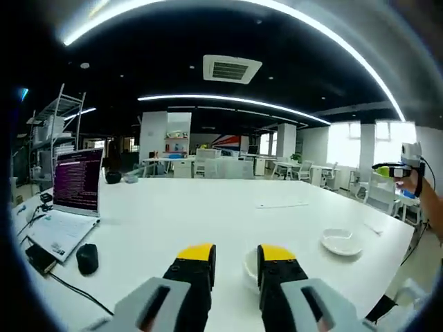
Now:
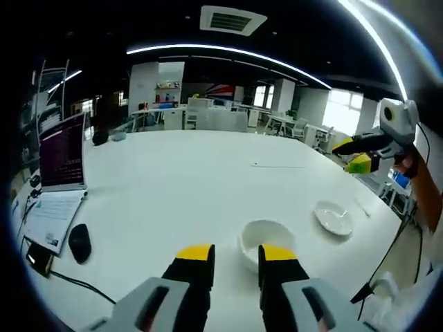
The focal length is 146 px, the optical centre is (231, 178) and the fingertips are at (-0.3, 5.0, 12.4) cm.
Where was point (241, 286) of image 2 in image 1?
[243, 306]
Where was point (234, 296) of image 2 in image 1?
[237, 315]
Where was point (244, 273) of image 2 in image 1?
[247, 294]
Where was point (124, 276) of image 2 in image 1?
[126, 291]
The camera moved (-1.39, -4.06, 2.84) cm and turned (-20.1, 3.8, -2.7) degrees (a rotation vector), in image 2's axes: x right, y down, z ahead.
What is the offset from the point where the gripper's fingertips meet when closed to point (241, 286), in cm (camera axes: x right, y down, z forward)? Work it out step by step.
Same point in image 1: (243, 306)
Lens distortion: too large to triangulate
Depth by eye ~ 19.7 cm
Right of the camera ~ 1.6 cm
Down from the camera ~ 18.1 cm
From the fingertips = (right, down, depth) - fingertips = (1.6, 18.1, 19.7) - (-0.3, 5.0, 12.4) = (1.9, 13.1, 7.3) cm
Would the fingertips close on that exact spot? no
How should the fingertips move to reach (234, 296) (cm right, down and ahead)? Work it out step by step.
Same point in image 1: (237, 315)
Lens distortion: too large to triangulate
Depth by eye ~ 18.1 cm
Right of the camera ~ 0.5 cm
Down from the camera ~ 19.1 cm
From the fingertips = (right, down, depth) - fingertips = (0.5, 19.1, 18.1) - (-0.3, 5.0, 12.4) = (0.8, 14.1, 5.7) cm
Would the fingertips close on that exact spot? no
